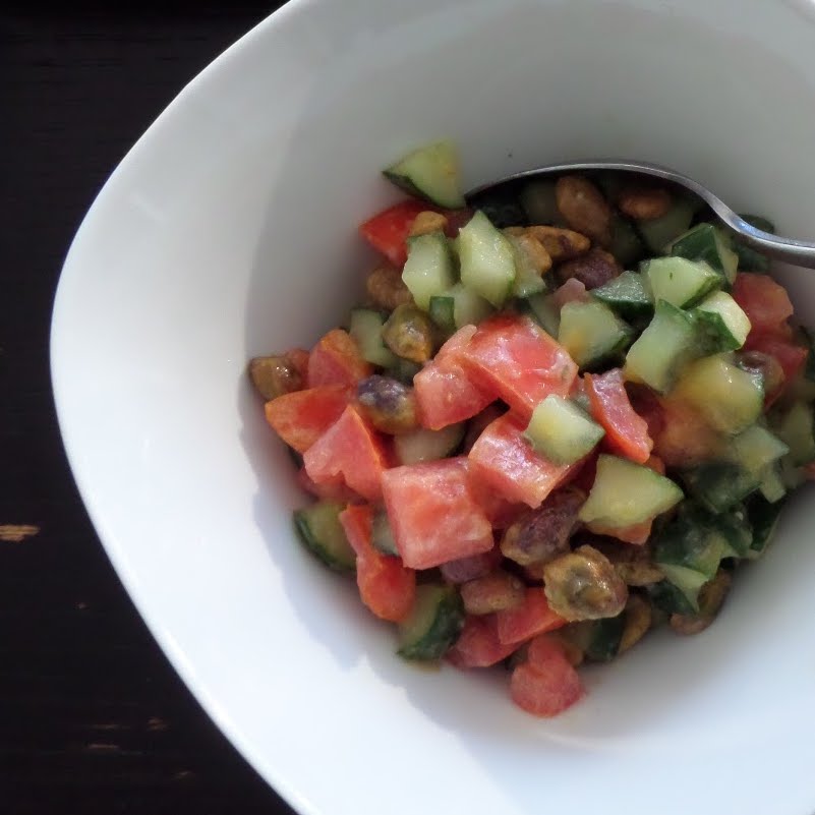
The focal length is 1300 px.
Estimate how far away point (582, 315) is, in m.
0.224
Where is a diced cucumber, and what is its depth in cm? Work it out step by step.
Position in the image: (627, 493)
Endpoints: (586, 500), (680, 489)
Size in pixels = √((680 - 586)² + (500 - 489)²) = 95 px
Physical size ≈ 1.5 cm
Depth = focal length × physical size / size in pixels = 1300 × 1.5 / 95 = 20.5 cm
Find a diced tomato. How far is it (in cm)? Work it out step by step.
Position in the image: (377, 569)
Endpoints: (348, 507), (402, 619)
Size in pixels = √((402 - 348)² + (619 - 507)²) = 124 px
Physical size ≈ 2.2 cm
Depth = focal length × physical size / size in pixels = 1300 × 2.2 / 124 = 23.1 cm
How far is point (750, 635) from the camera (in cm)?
22.2
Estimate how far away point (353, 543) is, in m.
0.228
